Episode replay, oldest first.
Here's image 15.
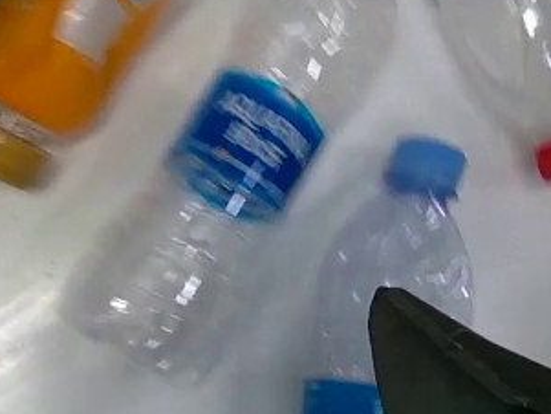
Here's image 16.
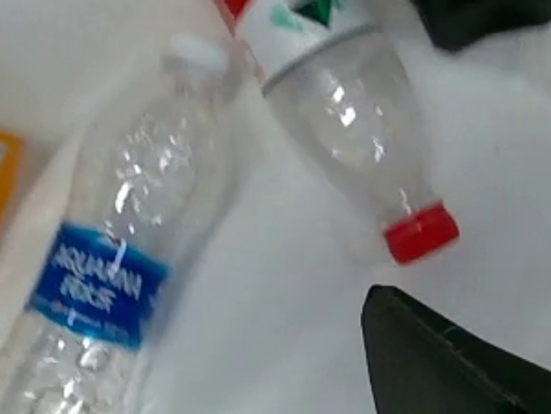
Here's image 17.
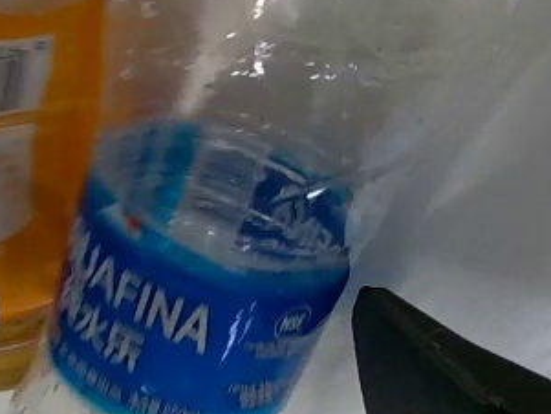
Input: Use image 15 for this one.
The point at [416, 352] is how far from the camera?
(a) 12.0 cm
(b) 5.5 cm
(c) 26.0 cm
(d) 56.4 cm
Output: a
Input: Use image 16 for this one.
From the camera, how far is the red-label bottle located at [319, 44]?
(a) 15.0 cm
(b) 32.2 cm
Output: b
